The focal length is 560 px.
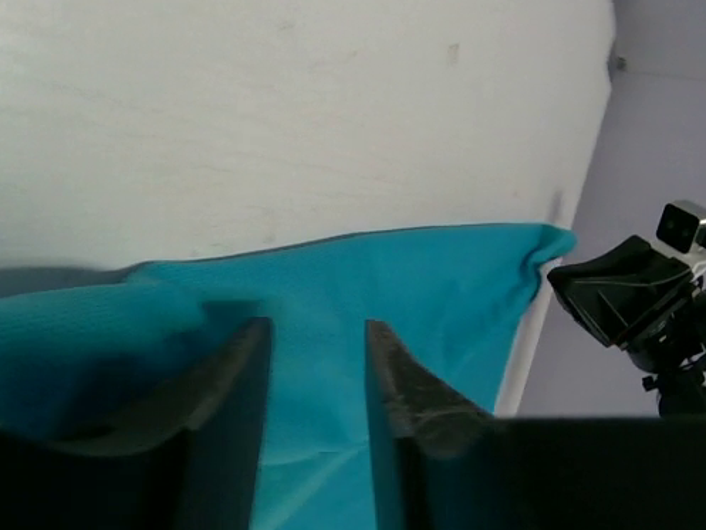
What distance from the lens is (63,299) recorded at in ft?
0.338

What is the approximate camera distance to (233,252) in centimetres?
15.9

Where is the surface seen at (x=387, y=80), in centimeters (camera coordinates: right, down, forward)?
(1.3, -6.9, 21.0)

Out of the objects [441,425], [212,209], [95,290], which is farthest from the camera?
[212,209]

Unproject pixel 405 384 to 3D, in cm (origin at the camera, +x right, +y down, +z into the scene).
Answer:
(0.9, 2.1, 9.8)

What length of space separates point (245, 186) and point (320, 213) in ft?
0.142

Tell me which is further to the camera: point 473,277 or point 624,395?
point 624,395

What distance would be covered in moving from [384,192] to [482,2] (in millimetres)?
114

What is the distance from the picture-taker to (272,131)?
159 millimetres

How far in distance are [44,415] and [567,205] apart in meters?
0.686

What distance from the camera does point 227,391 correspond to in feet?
0.329

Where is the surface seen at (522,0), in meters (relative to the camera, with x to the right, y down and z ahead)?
(0.097, -0.152, 0.322)

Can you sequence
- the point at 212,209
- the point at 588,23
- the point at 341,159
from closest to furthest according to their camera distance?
1. the point at 212,209
2. the point at 341,159
3. the point at 588,23

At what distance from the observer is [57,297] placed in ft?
0.336

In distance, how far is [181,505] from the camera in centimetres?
8.0

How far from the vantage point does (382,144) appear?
8.69 inches

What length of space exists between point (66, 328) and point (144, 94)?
52 mm

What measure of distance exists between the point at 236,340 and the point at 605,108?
2.779 ft

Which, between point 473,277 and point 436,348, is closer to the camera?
point 436,348

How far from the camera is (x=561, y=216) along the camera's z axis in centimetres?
69.0

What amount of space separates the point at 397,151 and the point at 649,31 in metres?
0.606

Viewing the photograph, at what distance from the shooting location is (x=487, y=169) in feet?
1.166

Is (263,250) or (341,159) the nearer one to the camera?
(263,250)
